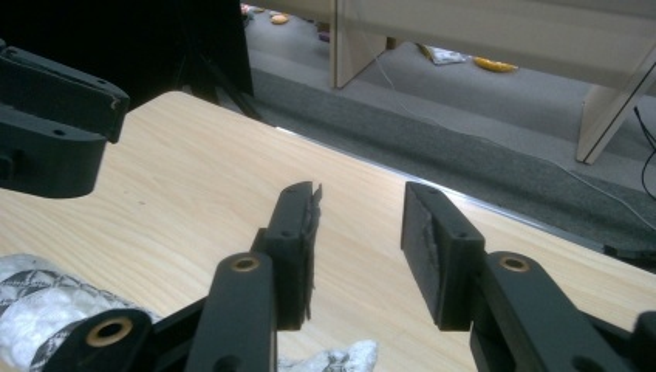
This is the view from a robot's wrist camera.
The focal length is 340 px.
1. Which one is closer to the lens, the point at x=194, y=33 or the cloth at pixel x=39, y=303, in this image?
the cloth at pixel x=39, y=303
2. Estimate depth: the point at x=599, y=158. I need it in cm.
138.9 centimeters
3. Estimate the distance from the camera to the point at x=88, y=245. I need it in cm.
36.4 centimeters
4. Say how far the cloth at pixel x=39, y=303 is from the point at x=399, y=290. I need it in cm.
27.7 centimeters
